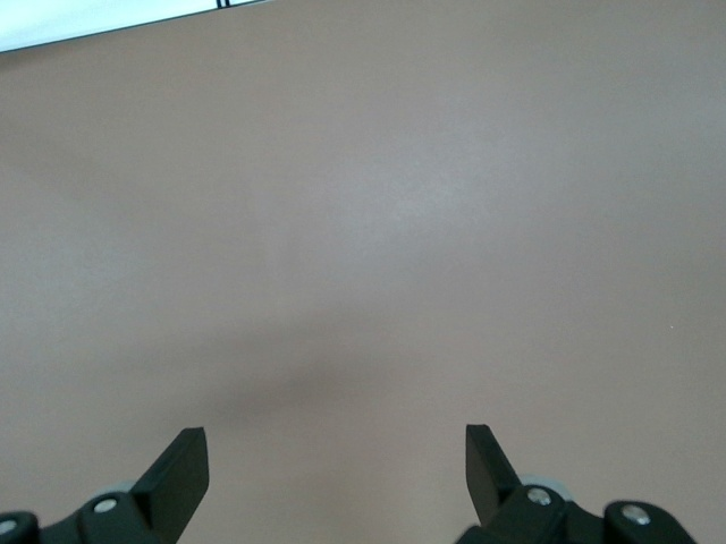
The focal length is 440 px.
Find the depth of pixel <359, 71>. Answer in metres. 0.639 metres
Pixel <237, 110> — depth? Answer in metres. 0.642 metres
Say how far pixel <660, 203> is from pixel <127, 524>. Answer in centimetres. 75.7 centimetres
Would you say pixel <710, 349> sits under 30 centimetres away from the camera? Nope
